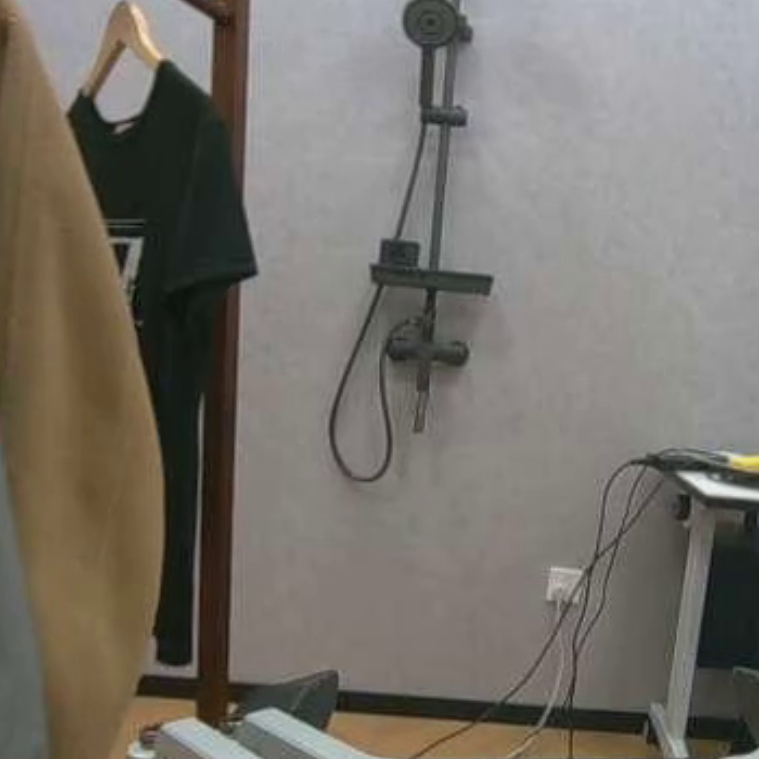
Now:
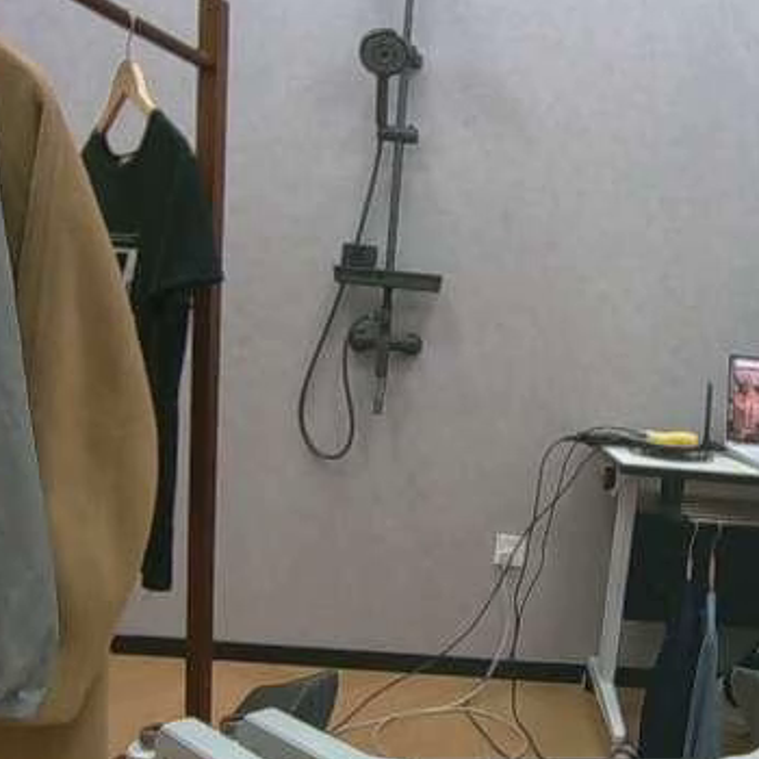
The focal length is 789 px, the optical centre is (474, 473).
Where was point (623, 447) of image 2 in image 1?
[699, 473]
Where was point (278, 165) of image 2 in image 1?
[309, 152]
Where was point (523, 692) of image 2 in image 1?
[580, 744]
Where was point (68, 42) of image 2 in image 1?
[75, 13]
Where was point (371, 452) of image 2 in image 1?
[410, 474]
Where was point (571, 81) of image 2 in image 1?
[640, 55]
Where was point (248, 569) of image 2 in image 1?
[271, 603]
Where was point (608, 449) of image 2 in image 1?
[683, 475]
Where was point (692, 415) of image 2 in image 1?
out of view
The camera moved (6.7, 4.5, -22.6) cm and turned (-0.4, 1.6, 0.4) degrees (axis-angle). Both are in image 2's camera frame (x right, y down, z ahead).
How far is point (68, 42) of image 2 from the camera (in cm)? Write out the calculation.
Same point in image 1: (75, 13)
Lens distortion: too large to triangulate
Estimated depth ≈ 178.0 cm
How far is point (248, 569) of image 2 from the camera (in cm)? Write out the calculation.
Same point in image 1: (271, 603)
Lens distortion: small
Without the rotation = (271, 603) rotated by (0.4, -1.6, -0.4) degrees = (248, 600)
Parallax in y = 600 - 569 = 31 px
Pixels from centre = 600 - 473 = 127 px
Depth = (focal length · move down - pixels from centre · move ahead) / parallax = (789 · 4.5 - 127 · (-22.6)) / 31 = (3550.5 - (-2870.2)) / 31 = 6420.7 / 31 = 207.1 cm
